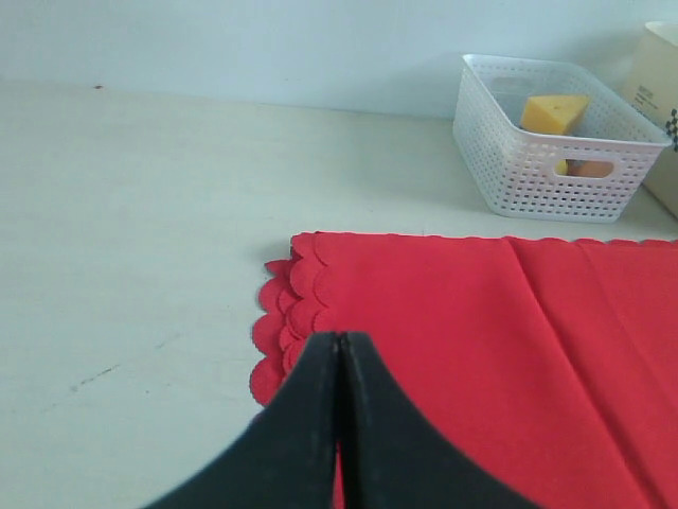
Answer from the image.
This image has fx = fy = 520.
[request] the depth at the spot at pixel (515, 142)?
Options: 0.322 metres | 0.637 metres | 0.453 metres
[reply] 0.453 metres
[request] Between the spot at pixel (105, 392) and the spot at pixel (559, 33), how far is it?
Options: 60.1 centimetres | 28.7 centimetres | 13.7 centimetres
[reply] 60.1 centimetres
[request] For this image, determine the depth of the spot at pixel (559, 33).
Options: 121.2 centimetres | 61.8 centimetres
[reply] 61.8 centimetres
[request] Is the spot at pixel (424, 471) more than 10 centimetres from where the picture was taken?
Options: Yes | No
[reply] No
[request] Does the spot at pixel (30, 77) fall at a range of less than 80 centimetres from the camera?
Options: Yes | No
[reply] Yes
